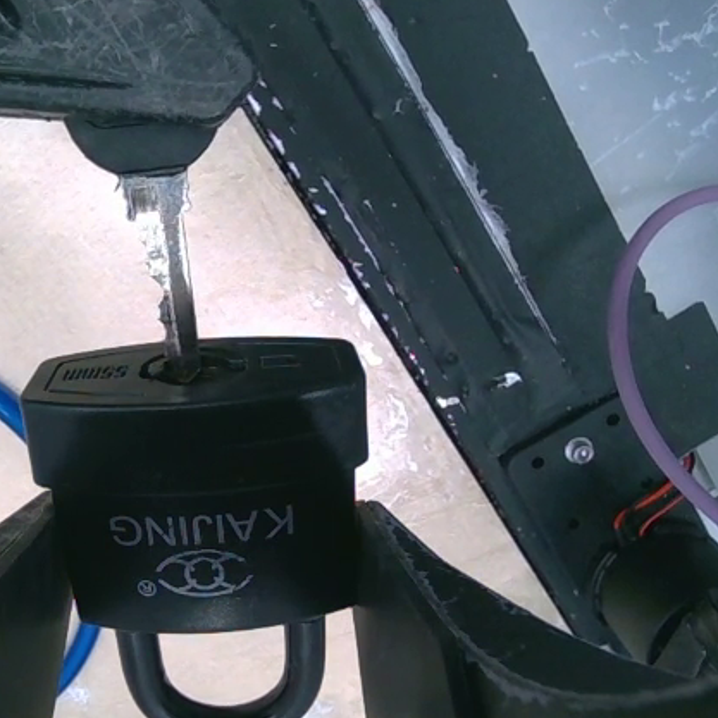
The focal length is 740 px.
### Would a 100 millimetres slot accommodate the black rectangular padlock widthwise? True or false?
true

### In the actual world, the black rectangular padlock located at (195, 470) is how far from the silver toothed key located at (154, 193)?
Around 46 millimetres.

